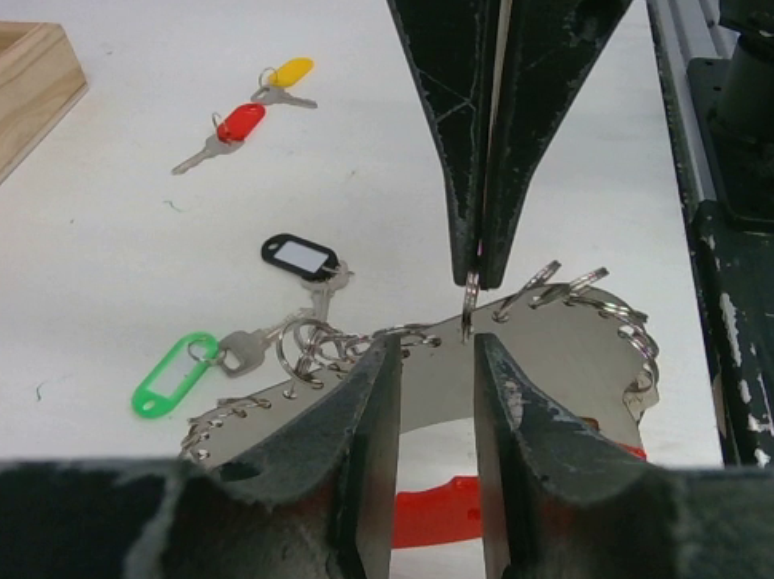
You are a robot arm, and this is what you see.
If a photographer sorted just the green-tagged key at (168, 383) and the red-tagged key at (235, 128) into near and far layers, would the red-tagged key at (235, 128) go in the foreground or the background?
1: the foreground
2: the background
2
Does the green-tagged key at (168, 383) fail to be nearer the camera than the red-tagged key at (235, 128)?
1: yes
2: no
2
